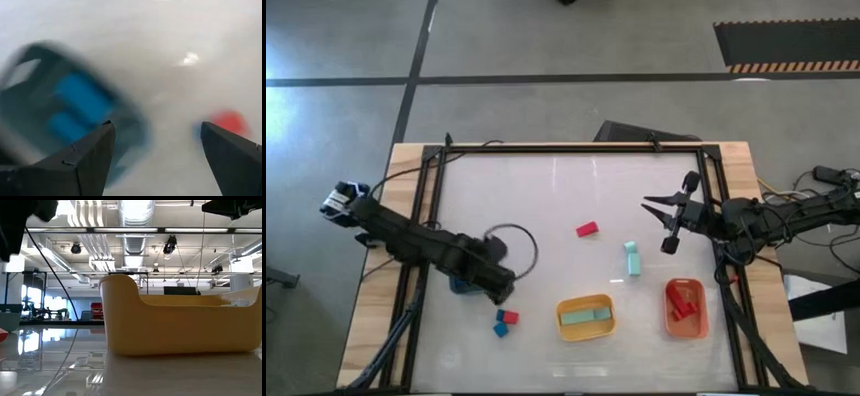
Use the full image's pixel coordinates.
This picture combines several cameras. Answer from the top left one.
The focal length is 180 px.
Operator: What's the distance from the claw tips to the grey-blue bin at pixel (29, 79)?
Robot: 0.165 meters
